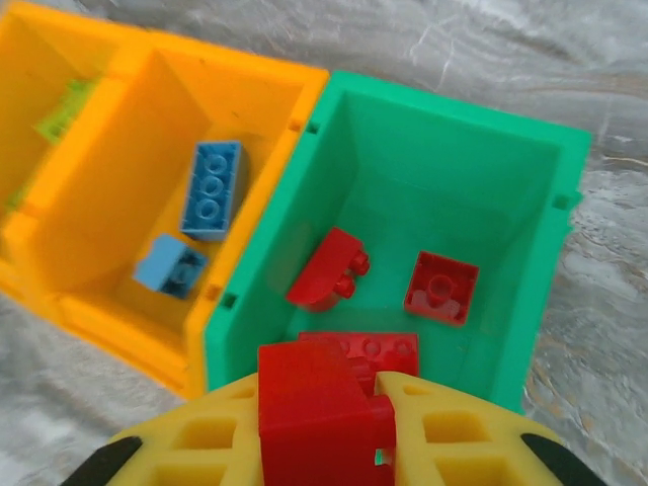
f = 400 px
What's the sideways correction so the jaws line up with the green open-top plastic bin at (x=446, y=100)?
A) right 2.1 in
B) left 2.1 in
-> A) right 2.1 in
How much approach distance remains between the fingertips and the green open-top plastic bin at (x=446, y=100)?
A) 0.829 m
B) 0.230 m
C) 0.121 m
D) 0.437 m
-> C) 0.121 m
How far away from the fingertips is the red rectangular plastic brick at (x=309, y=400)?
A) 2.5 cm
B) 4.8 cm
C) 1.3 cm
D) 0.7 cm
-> A) 2.5 cm
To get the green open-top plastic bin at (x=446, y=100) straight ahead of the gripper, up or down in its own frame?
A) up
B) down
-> A) up
